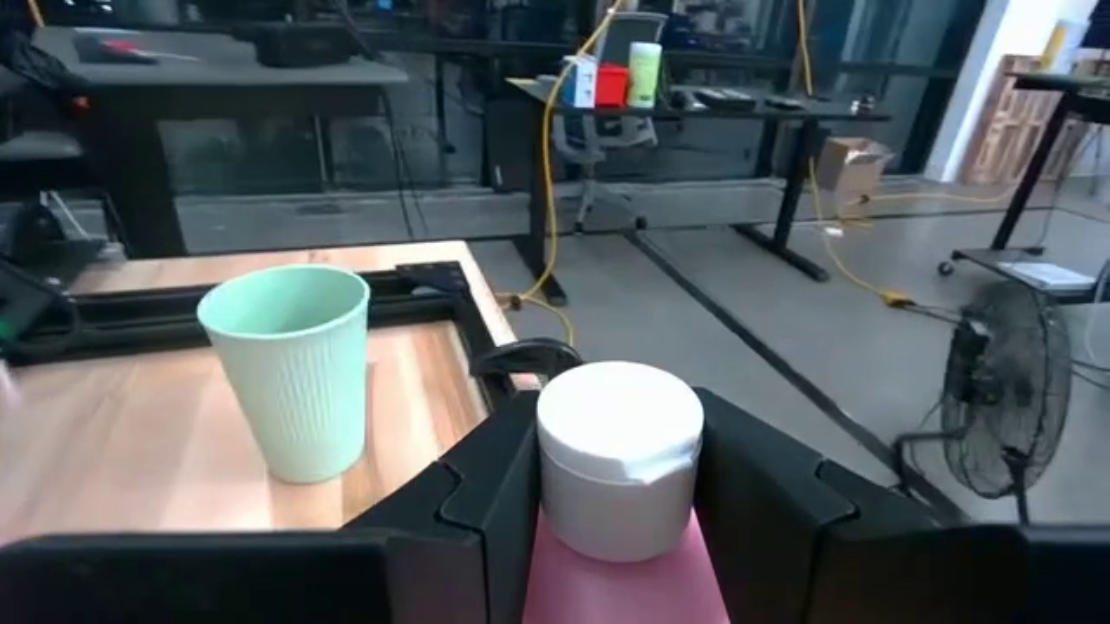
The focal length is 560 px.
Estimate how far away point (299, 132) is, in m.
3.257
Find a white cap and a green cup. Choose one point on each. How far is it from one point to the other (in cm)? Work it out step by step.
White cap: at (618, 409), depth ≈ 9.2 cm
Green cup: at (283, 314), depth ≈ 32.1 cm
Difference in the image plane ≈ 17.1 cm
Depth difference = 32.1 - 9.2 = 22.9 cm
Straight-line distance = √(difference in the image plane² + depth difference²) = √(17.1² + 22.9²) = 28.6 cm
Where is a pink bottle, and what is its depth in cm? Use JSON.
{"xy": [587, 590], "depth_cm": 8.8}
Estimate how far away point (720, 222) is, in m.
3.367
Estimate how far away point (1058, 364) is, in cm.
122.4
